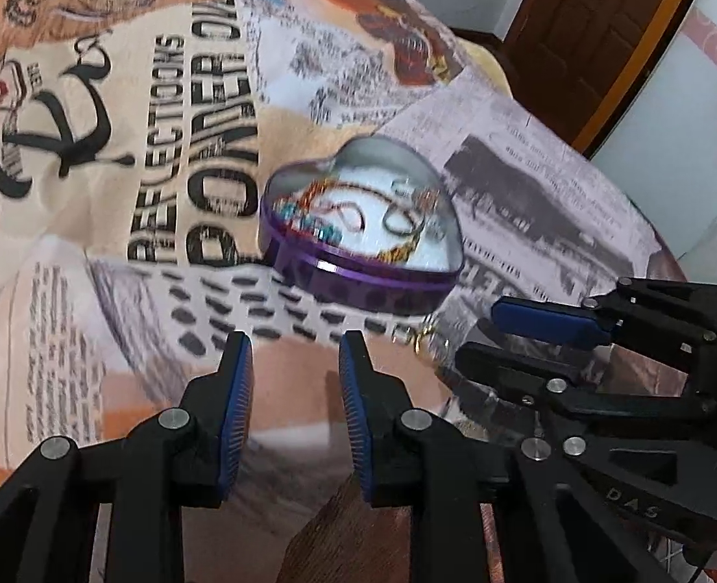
**Give me the depth of the printed collage blanket at x=70, y=215.
[1] 28 cm [2] 14 cm [3] 54 cm [4] 104 cm**
2

**Camera-to-purple heart-shaped tin at x=365, y=228 range?
[1] 9 cm [2] 19 cm**
2

**the spot at pixel x=552, y=272 further than 60 cm from cam
[1] Yes [2] No**
2

**I'm trying to figure out if the spot at pixel x=204, y=112 or the spot at pixel x=247, y=465 is closer to the camera. Which?
[1] the spot at pixel x=247, y=465 [2] the spot at pixel x=204, y=112**
1

**What's the camera depth reading for the spot at pixel x=180, y=446?
[1] 7 cm [2] 12 cm [3] 21 cm**
1

**Give the depth of the spot at pixel x=231, y=54 relative to the camera.
[1] 36 cm [2] 53 cm [3] 77 cm [4] 25 cm**
4

**Estimate, in the real 3D scene, the distance from the printed collage blanket at x=70, y=215 to the purple heart-shaped tin at x=365, y=228.
[1] 9 cm [2] 14 cm**
2

